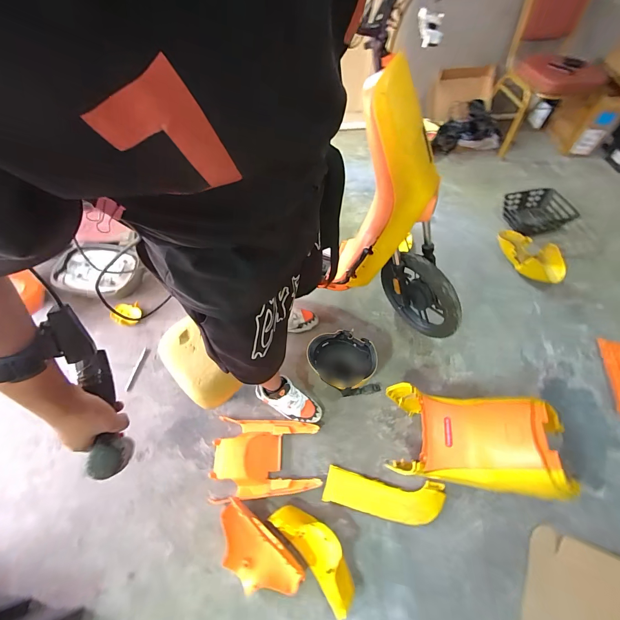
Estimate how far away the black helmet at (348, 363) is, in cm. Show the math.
Edge pixels: (307, 359), (377, 359)
True size: about 27.3 cm
Size in pixels = 377 - 307 = 70 px
Focal length: about 300 px
Depth = focal length * true size / size in pixels = 300 * 27.3 / 70 = 117.0 cm
